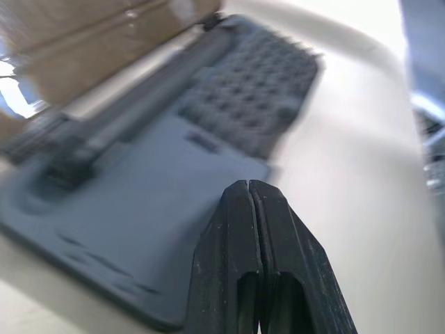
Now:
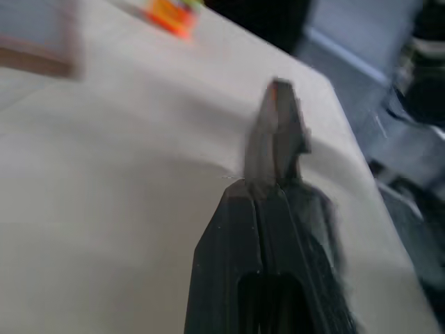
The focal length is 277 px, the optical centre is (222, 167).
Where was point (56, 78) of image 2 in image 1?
out of view
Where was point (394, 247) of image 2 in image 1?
[394, 126]
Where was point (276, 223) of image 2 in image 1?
on the gripper
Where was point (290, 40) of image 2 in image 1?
out of view
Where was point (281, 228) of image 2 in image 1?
on the gripper
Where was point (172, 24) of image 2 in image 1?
out of view
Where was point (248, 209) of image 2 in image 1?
on the gripper
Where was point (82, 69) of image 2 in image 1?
out of view
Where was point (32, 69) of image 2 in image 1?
out of view
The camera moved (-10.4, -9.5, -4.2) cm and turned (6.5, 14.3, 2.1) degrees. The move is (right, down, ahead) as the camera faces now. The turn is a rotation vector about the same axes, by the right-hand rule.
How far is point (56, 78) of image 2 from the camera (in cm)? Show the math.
Same point in image 1: out of view, so can't triangulate
Depth ~ 22.7 cm
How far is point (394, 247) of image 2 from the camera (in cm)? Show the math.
Same point in image 1: (394, 126)
Lens distortion: small
Corrected for the turn = (394, 126) rotated by (-6.5, -14.3, -2.1) degrees = (307, 156)
Disparity in y = 156 - 247 = -91 px
Pixels from centre = 156 - 167 = -11 px
Depth = (focal length * move down - pixels from centre * move ahead) / disparity = (277 * (-9.5) - (-11) * (-4.2)) / (-91) = (-2631.5 - 46.2) / (-91) = -2677.7 / (-91) = 29.4 cm
